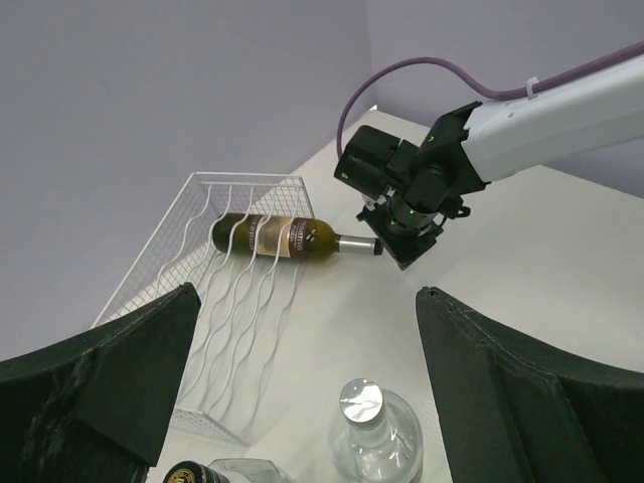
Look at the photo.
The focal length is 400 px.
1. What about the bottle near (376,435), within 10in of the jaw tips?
Yes.
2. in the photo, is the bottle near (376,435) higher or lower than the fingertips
Lower.
